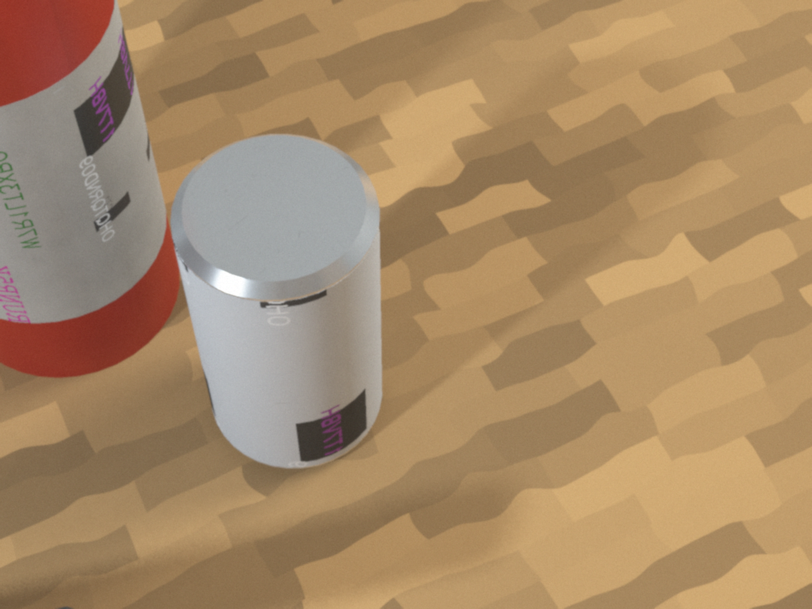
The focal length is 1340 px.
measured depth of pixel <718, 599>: 47.7 cm
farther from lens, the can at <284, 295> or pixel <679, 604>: Pixel <679, 604>
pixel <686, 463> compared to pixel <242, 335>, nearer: Pixel <242, 335>
